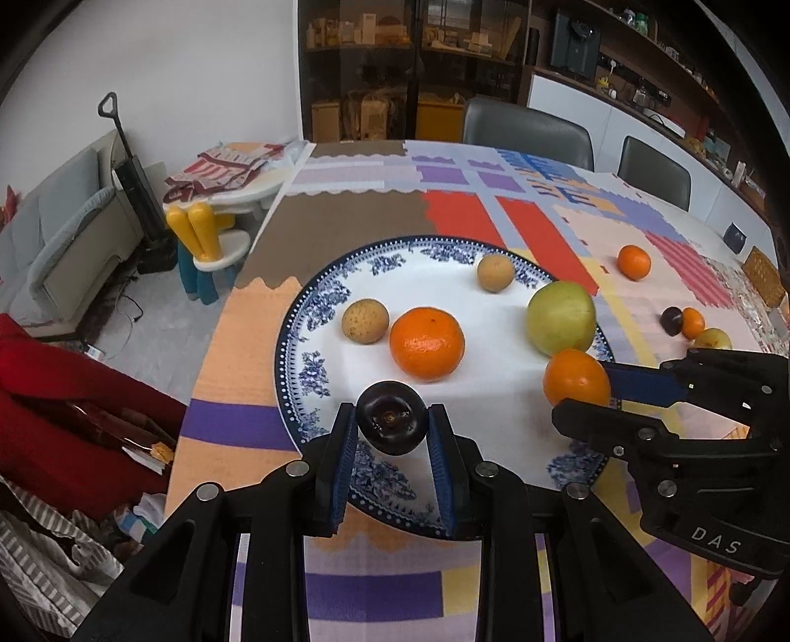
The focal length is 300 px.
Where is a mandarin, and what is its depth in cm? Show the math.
Position in the image: (426, 342)
Edge pixels: (410, 310), (443, 377)
Apparent span = sqrt((443 - 410)**2 + (377 - 310)**2) = 75 px
Real span ~ 3.8 cm
Distance = focal length * real span / apparent span = 300 * 3.8 / 75 = 15.2 cm
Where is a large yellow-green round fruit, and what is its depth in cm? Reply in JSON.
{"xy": [562, 318], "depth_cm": 15.2}
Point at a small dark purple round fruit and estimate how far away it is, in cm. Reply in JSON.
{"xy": [392, 424], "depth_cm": 10.7}
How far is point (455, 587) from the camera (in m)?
0.101
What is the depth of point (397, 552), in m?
0.113
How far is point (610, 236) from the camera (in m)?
0.313
